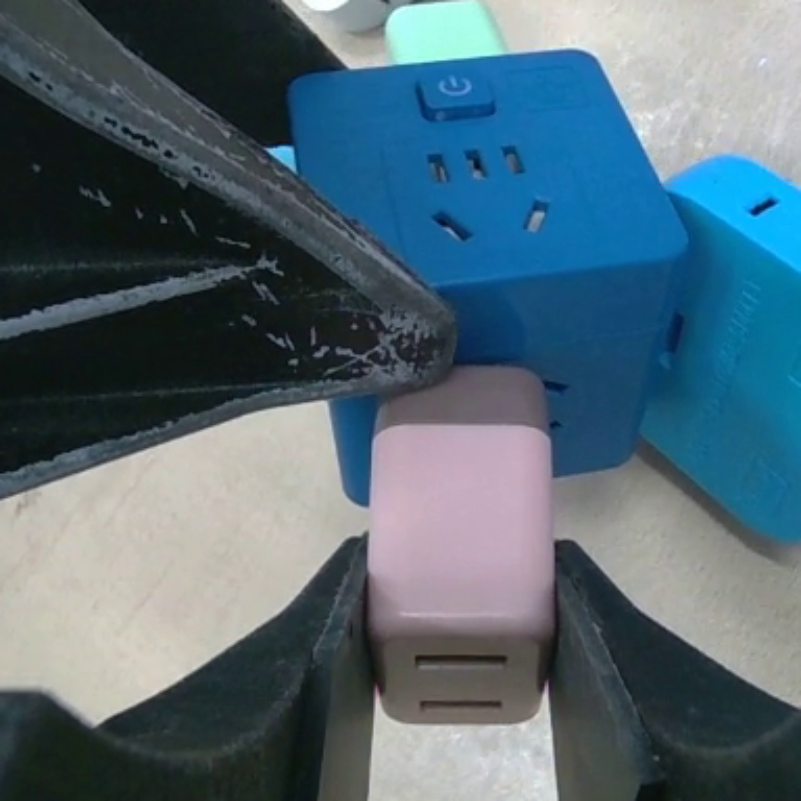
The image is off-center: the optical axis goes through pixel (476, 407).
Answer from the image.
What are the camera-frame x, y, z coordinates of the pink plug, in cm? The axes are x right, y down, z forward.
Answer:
-0.2, 2.0, 12.1
